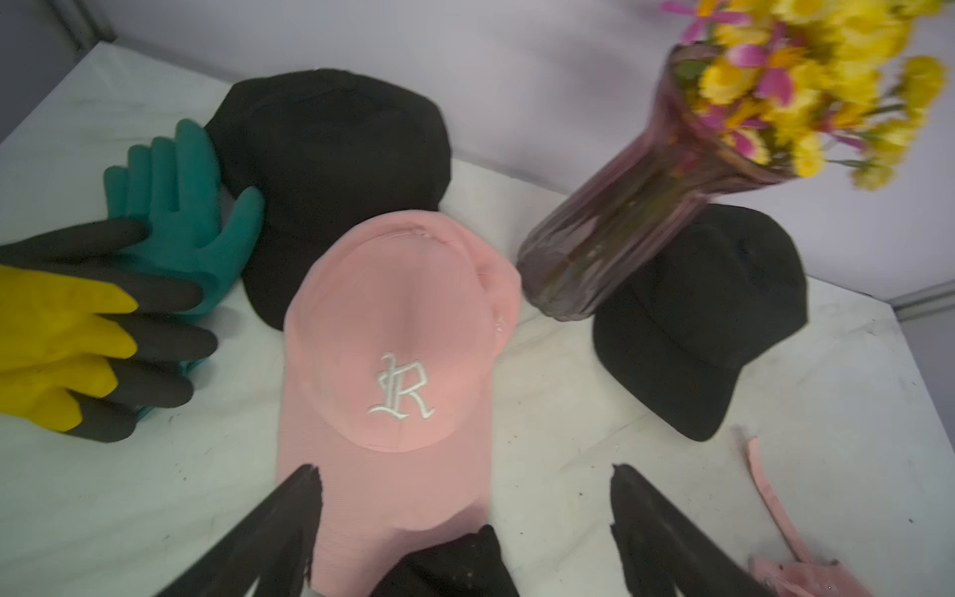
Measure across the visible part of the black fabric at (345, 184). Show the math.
True span: about 16.2 cm
Edge pixels: (266, 204), (449, 159)
Span in pixels = sqrt((449 - 266)^2 + (204 - 159)^2) = 188 px
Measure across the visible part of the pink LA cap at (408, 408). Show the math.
True span: about 17.3 cm
Edge pixels: (283, 389), (490, 421)
Span in pixels = sqrt((490 - 283)^2 + (421 - 389)^2) = 209 px
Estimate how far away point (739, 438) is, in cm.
36.7
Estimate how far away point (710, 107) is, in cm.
16.9
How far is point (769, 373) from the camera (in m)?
0.41
